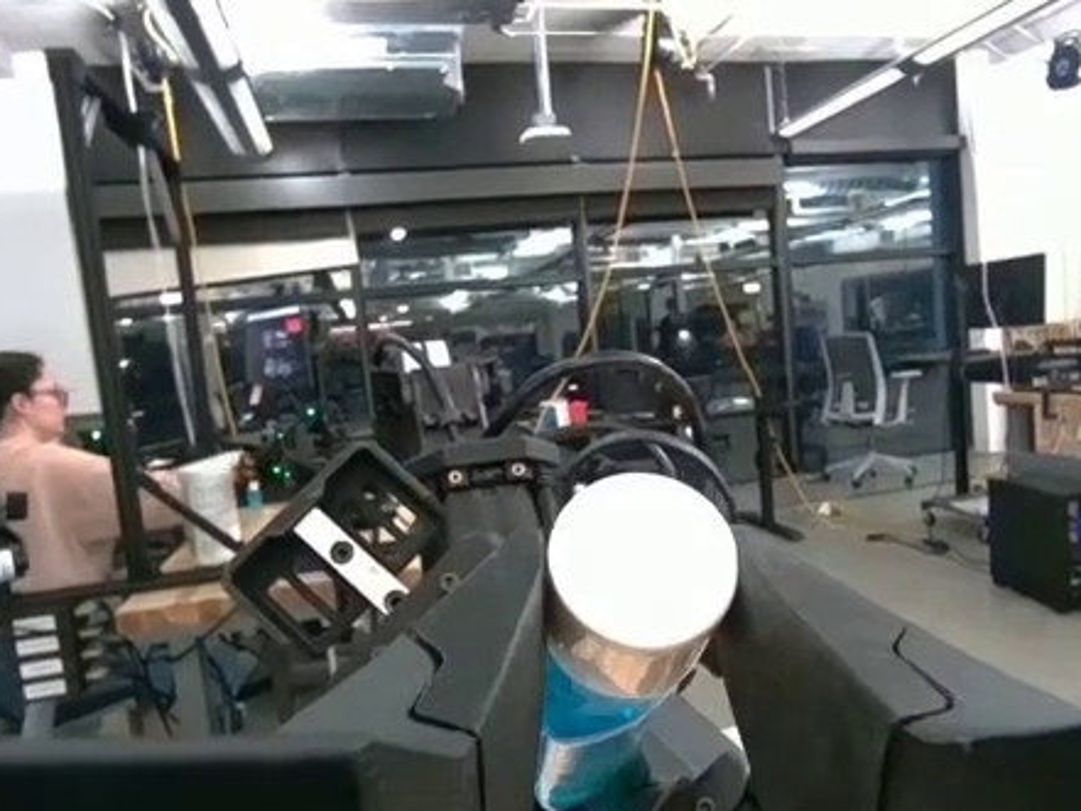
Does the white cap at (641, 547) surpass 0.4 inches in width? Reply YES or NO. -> YES
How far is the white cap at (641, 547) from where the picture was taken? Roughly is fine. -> Approx. 10 centimetres
